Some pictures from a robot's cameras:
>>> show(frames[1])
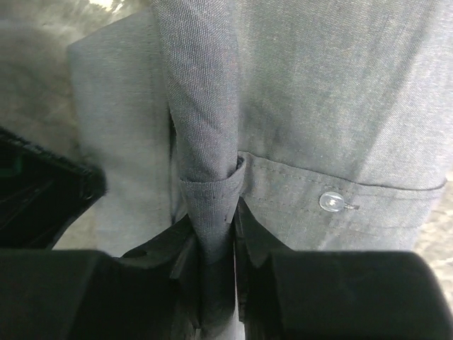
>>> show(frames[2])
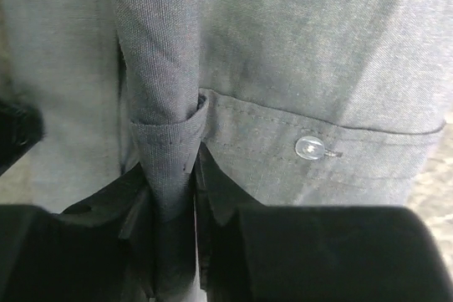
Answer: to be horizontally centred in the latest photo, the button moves left.
